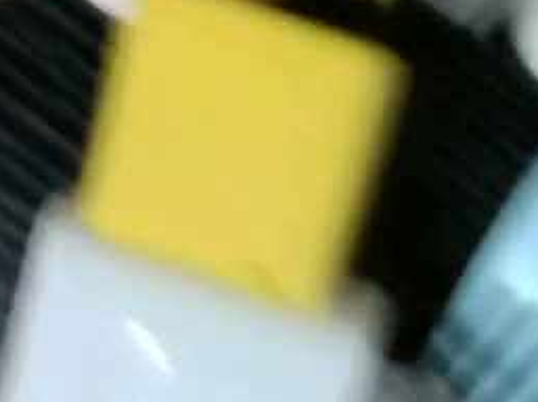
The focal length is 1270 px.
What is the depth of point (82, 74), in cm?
22.0
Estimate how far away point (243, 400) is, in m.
0.203
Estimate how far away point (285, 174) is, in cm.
18.2
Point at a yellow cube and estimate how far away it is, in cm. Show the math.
Position in the image: (245, 114)
Edge pixels: (193, 269), (278, 10)
Apparent size = sqrt((278 - 193)^2 + (269 - 10)^2) = 273 px
Real size ≈ 3.9 cm
Depth = focal length * real size / apparent size = 1270 * 3.9 / 273 = 18.1 cm
